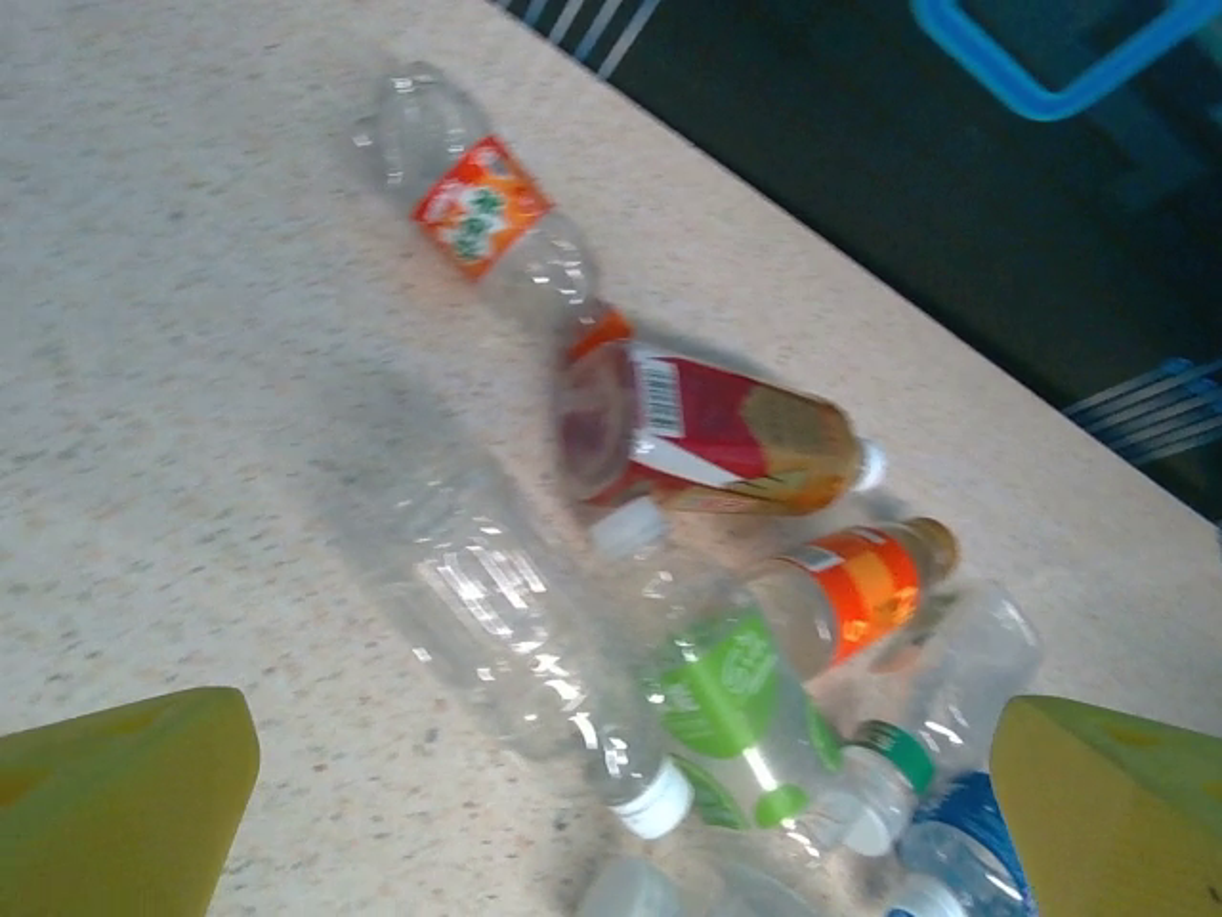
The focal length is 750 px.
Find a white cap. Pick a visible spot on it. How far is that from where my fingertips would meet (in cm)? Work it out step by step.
Where the fingertips would meet: at (620, 730), depth ≈ 9.3 cm
White cap: at (634, 526), depth ≈ 31.3 cm
Forward = object depth - fingertip depth = 31.3 - 9.3 = 22.0 cm
Right of the fingertips ≈ 0.9 cm
Down from the fingertips ≈ -0.5 cm
Straight-line distance = sqrt(forward^2 + right^2 + down^2) = sqrt(22.0^2 + 0.9^2 + (-0.5)^2) = 22.0 cm
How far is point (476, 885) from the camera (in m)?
0.27
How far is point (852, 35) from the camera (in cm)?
42.9
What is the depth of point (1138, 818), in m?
0.07
